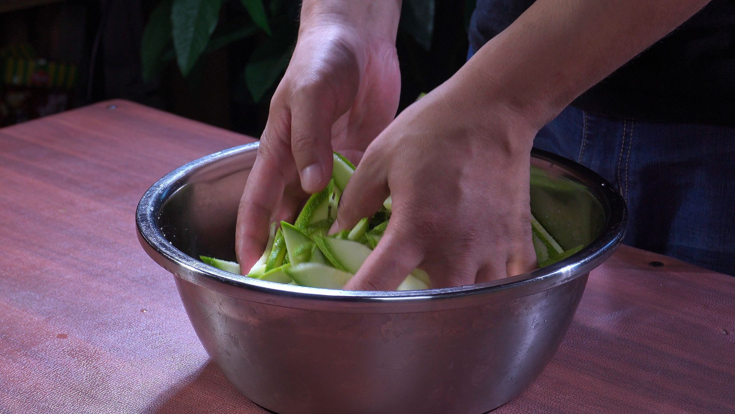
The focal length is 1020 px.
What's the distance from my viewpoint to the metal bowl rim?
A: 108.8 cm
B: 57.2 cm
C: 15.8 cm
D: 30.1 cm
B
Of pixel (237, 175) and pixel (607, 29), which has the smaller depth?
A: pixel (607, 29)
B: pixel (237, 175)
A
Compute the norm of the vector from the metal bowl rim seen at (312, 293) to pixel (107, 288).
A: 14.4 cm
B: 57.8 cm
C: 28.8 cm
C
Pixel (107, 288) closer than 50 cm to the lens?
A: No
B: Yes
A
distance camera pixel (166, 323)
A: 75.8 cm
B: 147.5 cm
A
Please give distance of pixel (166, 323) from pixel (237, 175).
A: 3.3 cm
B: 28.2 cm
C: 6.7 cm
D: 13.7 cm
D
